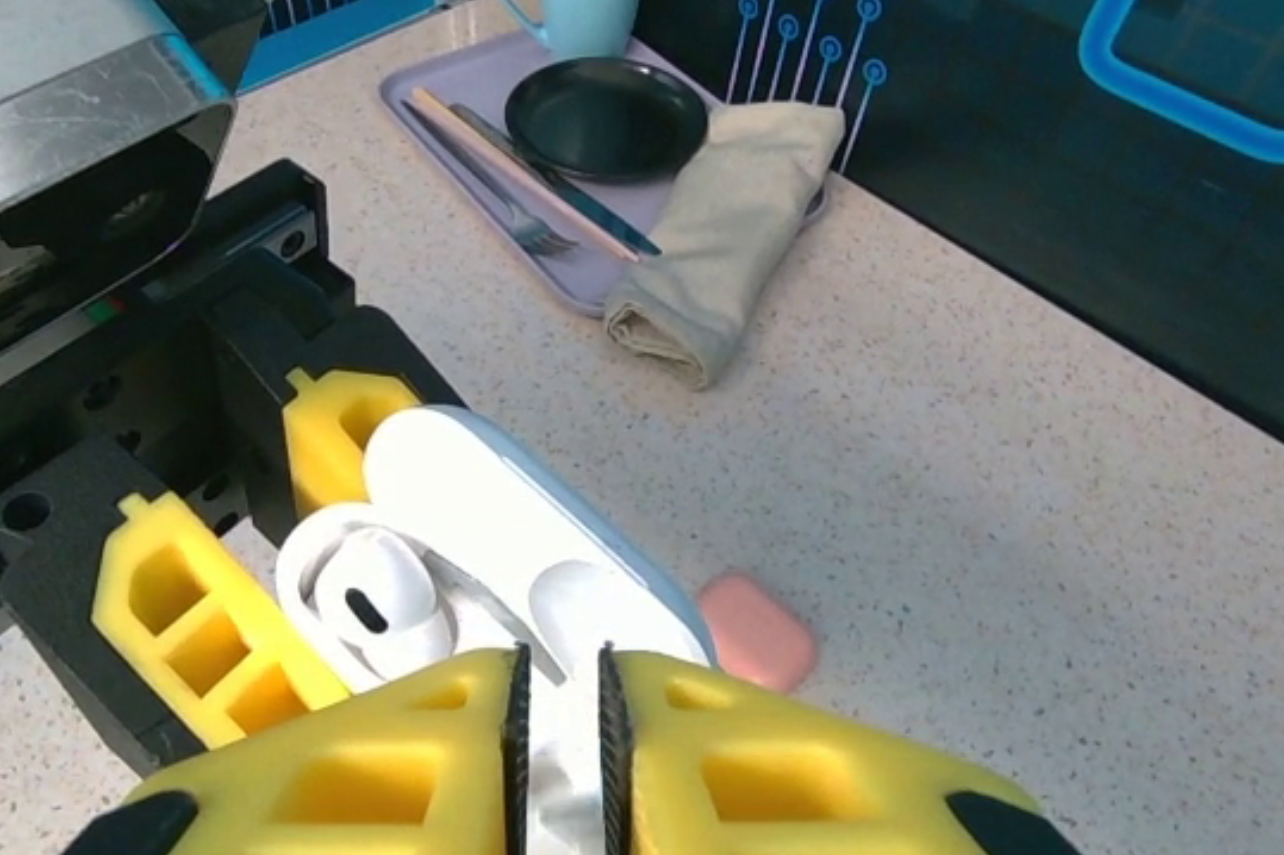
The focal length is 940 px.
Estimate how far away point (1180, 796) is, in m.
0.408
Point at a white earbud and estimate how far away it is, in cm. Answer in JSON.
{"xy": [375, 594], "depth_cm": 12.7}
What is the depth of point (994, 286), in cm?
61.6
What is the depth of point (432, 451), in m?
0.134
